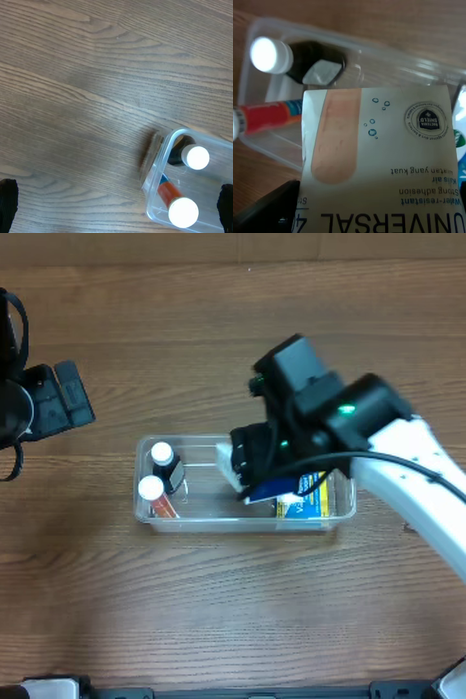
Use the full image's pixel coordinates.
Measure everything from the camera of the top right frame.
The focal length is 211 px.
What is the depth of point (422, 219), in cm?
7.0
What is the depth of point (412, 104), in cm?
9.4
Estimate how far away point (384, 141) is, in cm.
8.4
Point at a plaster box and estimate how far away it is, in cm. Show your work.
Pixel: (378, 149)
Endpoints: (303, 159), (456, 159)
Span in the image = 456 - 303 = 153 px
True span ~ 6.0 cm
Depth = focal length * true span / span in the image = 211 * 6.0 / 153 = 8.3 cm
